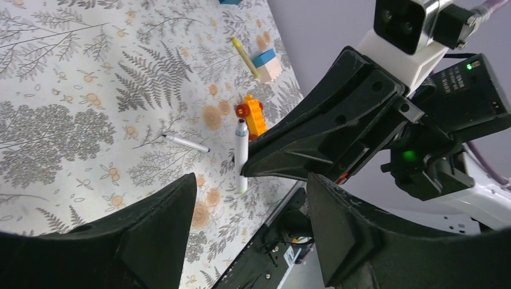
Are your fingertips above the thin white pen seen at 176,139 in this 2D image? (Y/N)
N.
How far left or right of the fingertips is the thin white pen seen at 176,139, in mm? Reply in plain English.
The left/right gap between the gripper fingers and the thin white pen seen at 176,139 measures 121 mm to the left.
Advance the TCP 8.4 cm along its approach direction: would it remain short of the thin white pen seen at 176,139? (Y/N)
Y
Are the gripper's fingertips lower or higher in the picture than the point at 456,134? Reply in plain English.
The gripper's fingertips are lower in the picture.
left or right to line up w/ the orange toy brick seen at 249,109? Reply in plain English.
To center on the orange toy brick seen at 249,109, the arm must translate left.
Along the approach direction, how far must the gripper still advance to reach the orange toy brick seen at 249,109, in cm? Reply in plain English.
The approach-axis offset between the TCP and the orange toy brick seen at 249,109 is 31 cm.
